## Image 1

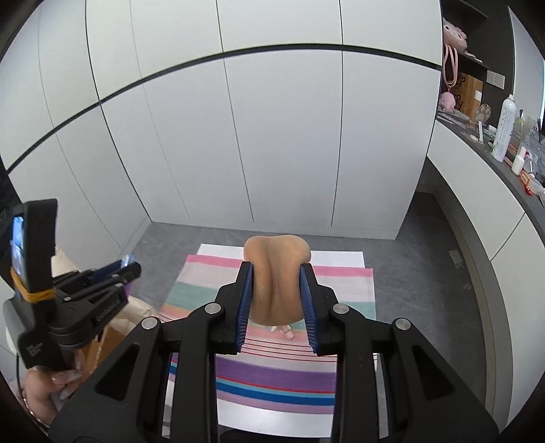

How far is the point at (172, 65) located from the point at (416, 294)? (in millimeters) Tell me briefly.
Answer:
Around 1678 mm, point to point.
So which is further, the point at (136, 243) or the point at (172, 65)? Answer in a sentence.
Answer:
I think the point at (136, 243).
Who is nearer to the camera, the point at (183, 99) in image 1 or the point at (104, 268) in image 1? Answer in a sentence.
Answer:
The point at (104, 268) in image 1 is closest.
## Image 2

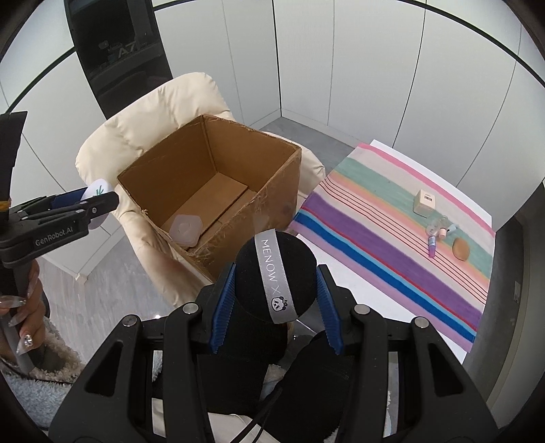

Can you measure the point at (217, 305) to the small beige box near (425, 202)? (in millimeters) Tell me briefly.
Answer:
About 553 mm apart.
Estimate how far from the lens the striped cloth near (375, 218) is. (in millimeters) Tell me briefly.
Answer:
474 mm.
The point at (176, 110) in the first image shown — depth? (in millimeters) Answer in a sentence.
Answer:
That's 846 mm.
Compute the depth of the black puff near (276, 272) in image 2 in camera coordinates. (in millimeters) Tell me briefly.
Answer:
Looks like 105 mm.
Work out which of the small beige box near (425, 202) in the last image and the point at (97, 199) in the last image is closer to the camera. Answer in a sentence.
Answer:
That would be the point at (97, 199) in the last image.
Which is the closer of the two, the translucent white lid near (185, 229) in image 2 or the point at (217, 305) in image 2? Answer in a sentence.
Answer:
That would be the point at (217, 305) in image 2.
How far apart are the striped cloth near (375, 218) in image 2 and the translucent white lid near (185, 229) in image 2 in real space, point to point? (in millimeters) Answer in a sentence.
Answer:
It comes to 473 mm.
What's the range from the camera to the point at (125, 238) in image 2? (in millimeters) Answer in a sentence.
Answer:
The depth is 1025 mm.
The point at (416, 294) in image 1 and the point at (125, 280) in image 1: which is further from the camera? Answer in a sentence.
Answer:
The more distant is the point at (416, 294) in image 1.
